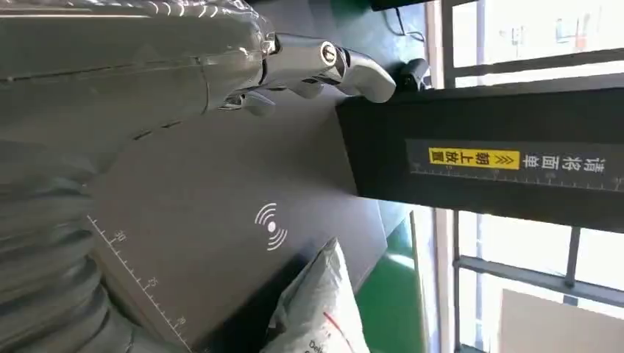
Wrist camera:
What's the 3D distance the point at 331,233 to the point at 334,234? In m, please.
0.003
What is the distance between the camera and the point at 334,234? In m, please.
0.214
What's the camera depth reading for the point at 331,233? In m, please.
0.212
